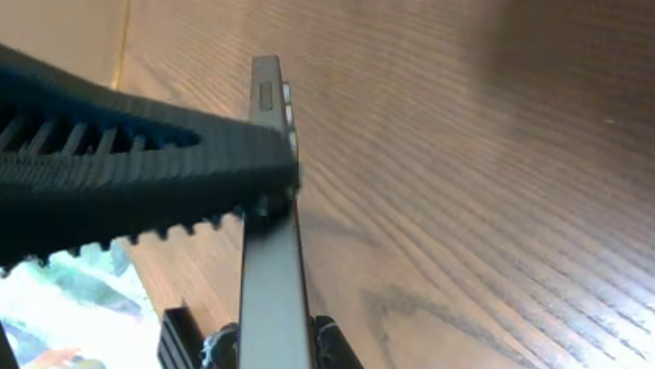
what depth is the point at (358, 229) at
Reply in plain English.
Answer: The point at (358, 229) lies at roughly 29.6cm from the camera.
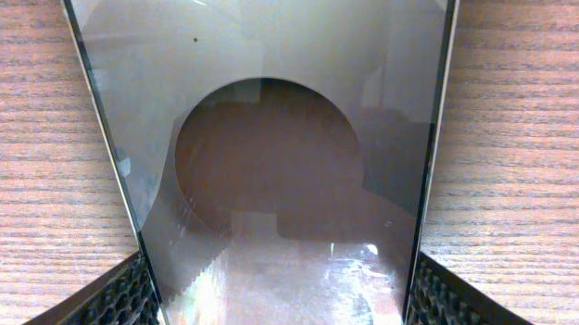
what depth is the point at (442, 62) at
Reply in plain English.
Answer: The point at (442, 62) lies at roughly 7.1cm from the camera.
